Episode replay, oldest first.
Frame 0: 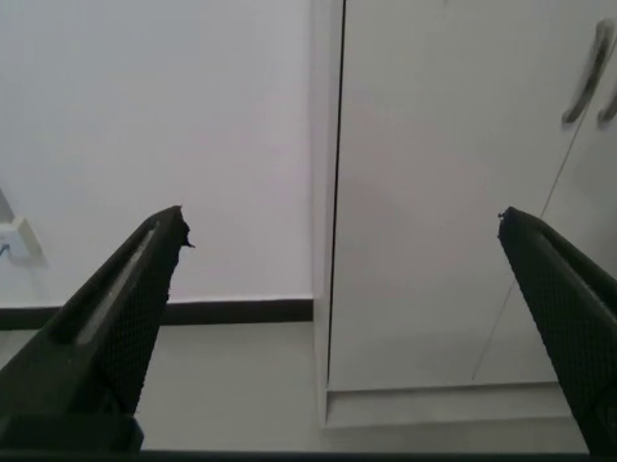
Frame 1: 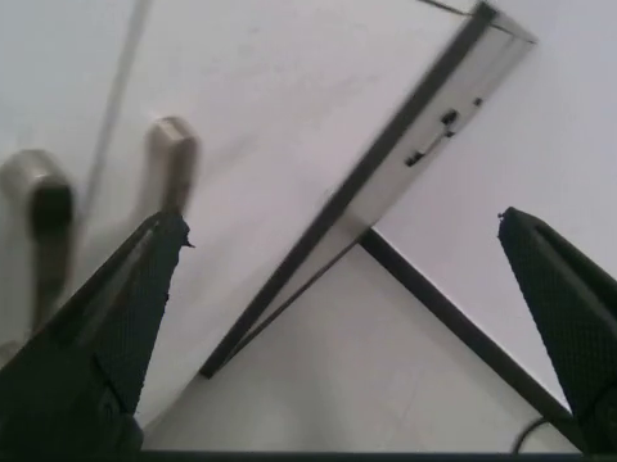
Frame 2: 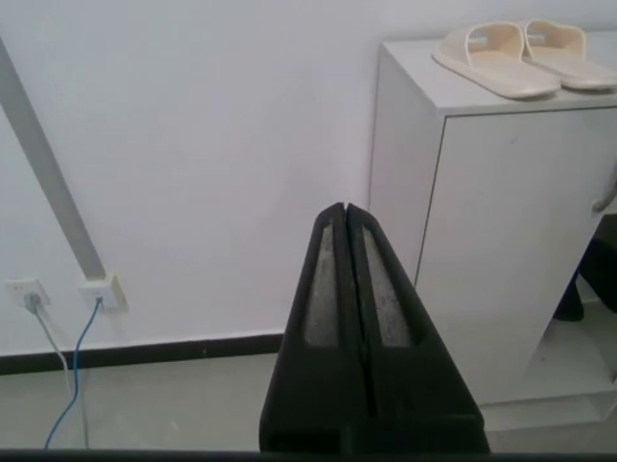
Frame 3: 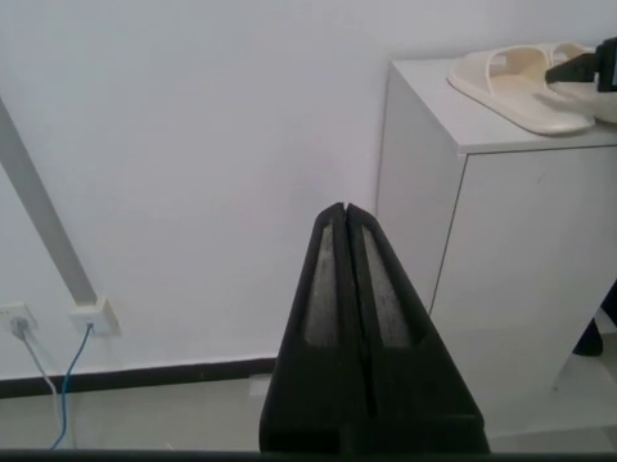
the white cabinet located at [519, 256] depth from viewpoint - 55.3 cm.
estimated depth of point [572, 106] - 47.5 cm.
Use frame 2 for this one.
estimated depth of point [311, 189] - 89.5 cm.
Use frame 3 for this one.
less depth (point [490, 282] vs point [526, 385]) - Point [490, 282].
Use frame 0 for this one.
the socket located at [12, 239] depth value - 84.0 cm.
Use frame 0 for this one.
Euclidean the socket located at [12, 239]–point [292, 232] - 56.8 cm.
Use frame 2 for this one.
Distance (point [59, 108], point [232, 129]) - 30.5 cm.
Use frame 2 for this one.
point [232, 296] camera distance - 105.0 cm.
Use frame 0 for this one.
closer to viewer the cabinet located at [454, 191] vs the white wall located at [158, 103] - The cabinet.
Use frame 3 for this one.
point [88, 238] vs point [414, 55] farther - Point [88, 238].
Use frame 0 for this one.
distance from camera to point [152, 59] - 69.1 cm.
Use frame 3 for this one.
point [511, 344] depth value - 68.8 cm.
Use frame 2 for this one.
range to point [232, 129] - 80.1 cm.
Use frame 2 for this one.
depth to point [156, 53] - 71.3 cm.
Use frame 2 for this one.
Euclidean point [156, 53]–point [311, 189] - 38.7 cm.
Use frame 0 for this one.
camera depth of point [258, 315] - 103.4 cm.
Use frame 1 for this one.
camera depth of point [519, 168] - 127.2 cm.
